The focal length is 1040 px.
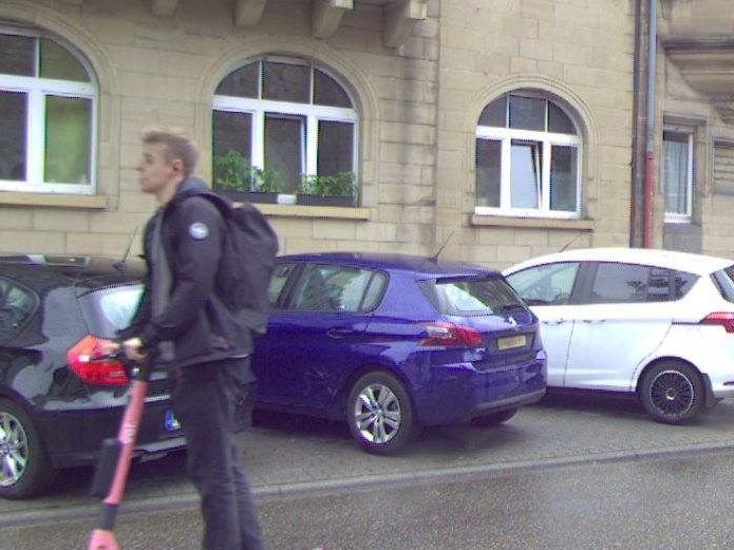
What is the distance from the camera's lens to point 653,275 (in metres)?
9.65

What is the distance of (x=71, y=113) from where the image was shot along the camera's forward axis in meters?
13.4

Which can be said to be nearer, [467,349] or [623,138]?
[467,349]

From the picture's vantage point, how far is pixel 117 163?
13.1m

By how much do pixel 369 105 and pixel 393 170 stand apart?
35.6 inches

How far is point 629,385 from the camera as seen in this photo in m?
9.73

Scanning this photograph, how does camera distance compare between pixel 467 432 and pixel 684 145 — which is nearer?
pixel 467 432

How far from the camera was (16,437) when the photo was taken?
22.7ft

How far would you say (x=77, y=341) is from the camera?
6.63 m

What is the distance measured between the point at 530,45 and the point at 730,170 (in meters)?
4.55

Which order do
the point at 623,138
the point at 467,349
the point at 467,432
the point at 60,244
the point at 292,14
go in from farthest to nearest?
the point at 623,138 > the point at 292,14 > the point at 60,244 > the point at 467,432 > the point at 467,349

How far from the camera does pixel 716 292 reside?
9.40 metres

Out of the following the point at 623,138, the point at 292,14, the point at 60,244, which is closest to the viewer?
the point at 60,244

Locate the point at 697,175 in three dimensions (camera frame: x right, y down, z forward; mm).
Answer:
(5621, -1634, 17057)

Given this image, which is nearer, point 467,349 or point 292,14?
point 467,349

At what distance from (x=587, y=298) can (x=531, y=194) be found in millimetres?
6310

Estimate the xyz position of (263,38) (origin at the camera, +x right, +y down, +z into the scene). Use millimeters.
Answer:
(-1264, -2910, 13689)

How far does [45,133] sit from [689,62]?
32.1 feet

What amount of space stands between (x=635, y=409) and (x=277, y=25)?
695cm

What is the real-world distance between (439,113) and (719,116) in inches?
210

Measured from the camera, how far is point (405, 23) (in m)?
14.0

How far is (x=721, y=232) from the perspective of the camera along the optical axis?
56.3 ft

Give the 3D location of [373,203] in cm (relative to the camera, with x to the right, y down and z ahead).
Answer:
(13, -94, 1432)
